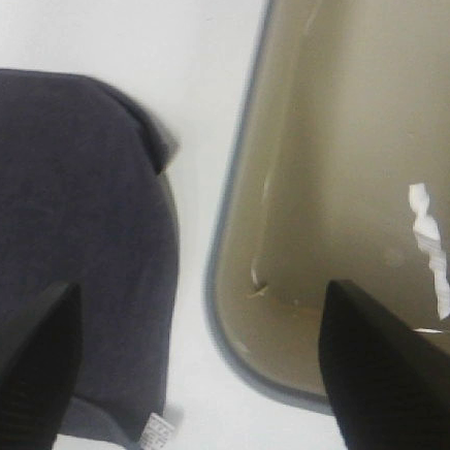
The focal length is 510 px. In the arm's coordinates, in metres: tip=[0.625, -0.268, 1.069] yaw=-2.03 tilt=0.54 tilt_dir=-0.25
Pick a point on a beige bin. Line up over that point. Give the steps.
Beige bin: pixel (380, 177)
Spot straight below the gripper: (236, 282)
Offset right in the picture ≈ 0.119 m
Offset up in the picture ≈ 0.087 m
Picture right, in the arm's axes = (cos(yaw), sin(yaw)) = (cos(-2.03), sin(-2.03)) = (-0.443, -0.896)
Picture up, in the arm's axes = (-sin(yaw), cos(yaw)) = (0.896, -0.443)
Move = offset right · picture right + offset up · picture up = 0.119 · (-0.443, -0.896) + 0.087 · (0.896, -0.443) = (0.025, -0.145) m
New position = tip + move = (0.625, -0.268) + (0.025, -0.145) = (0.650, -0.413) m
Length of the move = √(0.025² + (-0.145)²) = 0.147 m
Lined up to begin with (within 0.02 m)? 0.147 ≥ 0.02, so no
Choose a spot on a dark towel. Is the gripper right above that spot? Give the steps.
Dark towel: pixel (15, 184)
Spot straight below the gripper: (236, 282)
Offset right in the picture ≈ -0.203 m
Offset up in the picture ≈ 0.087 m
Picture right, in the arm's axes = (cos(yaw), sin(yaw)) = (cos(-2.03), sin(-2.03)) = (-0.443, -0.896)
Picture up, in the arm's axes = (-sin(yaw), cos(yaw)) = (0.896, -0.443)
Move = offset right · picture right + offset up · picture up = -0.203 · (-0.443, -0.896) + 0.087 · (0.896, -0.443) = (0.168, 0.143) m
New position = tip + move = (0.625, -0.268) + (0.168, 0.143) = (0.793, -0.125) m
Length of the move = √(0.168² + 0.143²) = 0.221 m
Lined up (within 0.02 m)? 0.221 ≥ 0.02, so no
